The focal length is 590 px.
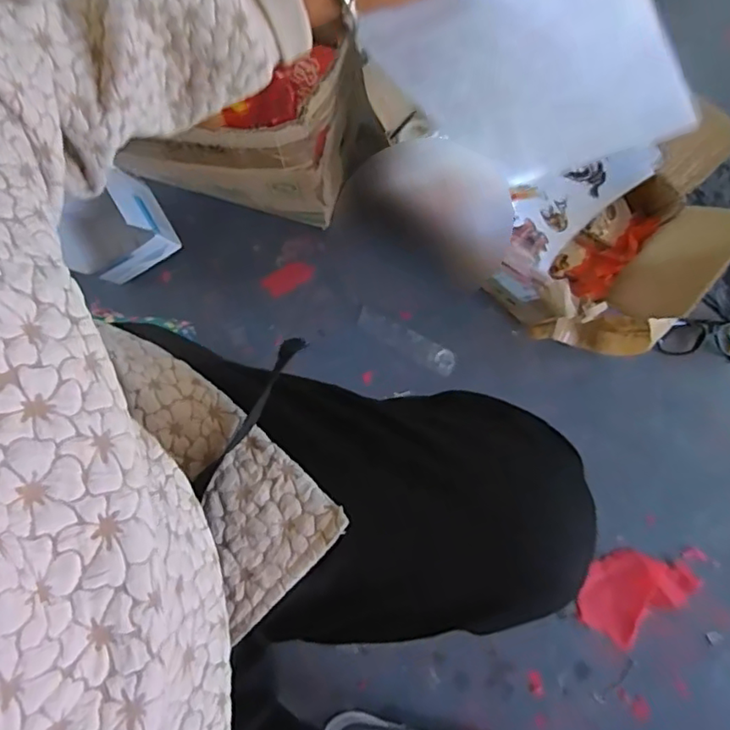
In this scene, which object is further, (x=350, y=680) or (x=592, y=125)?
(x=350, y=680)

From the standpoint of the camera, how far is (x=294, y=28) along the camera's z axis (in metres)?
0.33

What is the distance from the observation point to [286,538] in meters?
0.33

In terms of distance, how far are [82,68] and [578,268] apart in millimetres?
537

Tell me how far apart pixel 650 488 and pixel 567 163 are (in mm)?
436

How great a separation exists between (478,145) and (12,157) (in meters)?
0.37

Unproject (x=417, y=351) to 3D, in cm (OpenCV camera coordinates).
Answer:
(6.4, -2.2, 76.4)

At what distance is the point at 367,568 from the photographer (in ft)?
1.07

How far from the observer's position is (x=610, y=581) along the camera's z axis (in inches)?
29.82

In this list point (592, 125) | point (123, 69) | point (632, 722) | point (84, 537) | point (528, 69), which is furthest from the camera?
point (632, 722)

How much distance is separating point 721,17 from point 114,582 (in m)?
1.06

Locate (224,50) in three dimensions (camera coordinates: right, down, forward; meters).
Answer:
(-0.073, -0.163, 0.287)

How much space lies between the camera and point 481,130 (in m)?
0.47

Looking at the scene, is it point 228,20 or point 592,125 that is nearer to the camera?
point 228,20

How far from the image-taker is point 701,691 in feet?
2.48

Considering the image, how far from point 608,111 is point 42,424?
17.97 inches

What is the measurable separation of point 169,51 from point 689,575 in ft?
2.60

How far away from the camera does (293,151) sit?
0.54 m

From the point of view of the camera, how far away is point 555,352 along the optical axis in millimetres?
782

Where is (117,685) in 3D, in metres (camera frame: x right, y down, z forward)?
(-0.084, 0.106, 0.209)

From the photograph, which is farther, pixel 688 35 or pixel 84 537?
pixel 688 35

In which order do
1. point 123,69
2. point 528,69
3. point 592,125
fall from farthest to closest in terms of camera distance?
point 592,125 > point 528,69 > point 123,69

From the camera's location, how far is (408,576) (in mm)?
325
